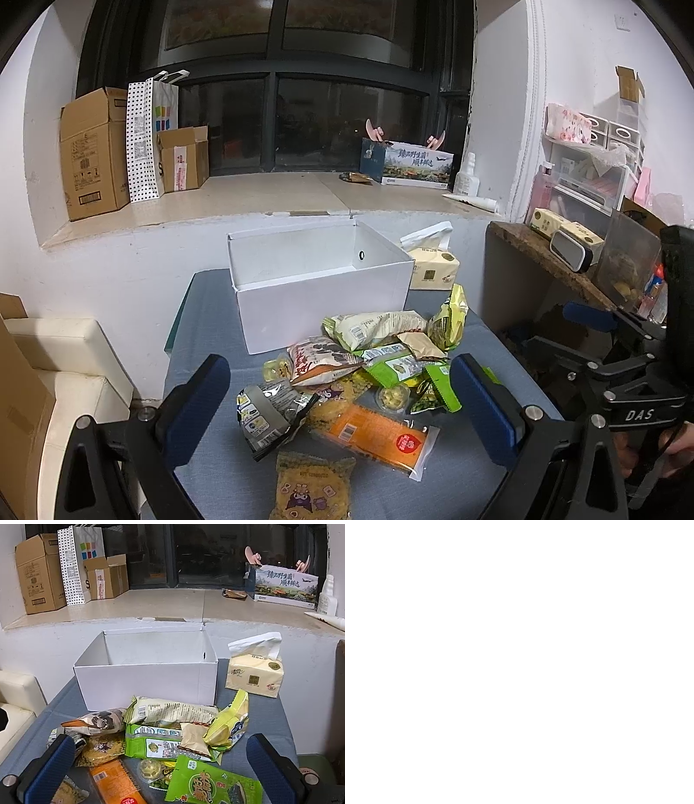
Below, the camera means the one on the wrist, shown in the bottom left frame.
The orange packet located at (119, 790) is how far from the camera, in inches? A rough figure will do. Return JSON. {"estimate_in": 10}
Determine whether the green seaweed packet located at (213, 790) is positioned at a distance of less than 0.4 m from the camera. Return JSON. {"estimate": true}
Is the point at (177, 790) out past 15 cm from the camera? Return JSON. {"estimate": true}
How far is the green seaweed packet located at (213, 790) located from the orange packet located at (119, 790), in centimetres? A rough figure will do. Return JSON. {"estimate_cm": 14}
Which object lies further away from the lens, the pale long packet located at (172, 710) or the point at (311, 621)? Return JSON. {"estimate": "point at (311, 621)"}
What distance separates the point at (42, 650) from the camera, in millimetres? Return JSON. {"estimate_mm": 731}
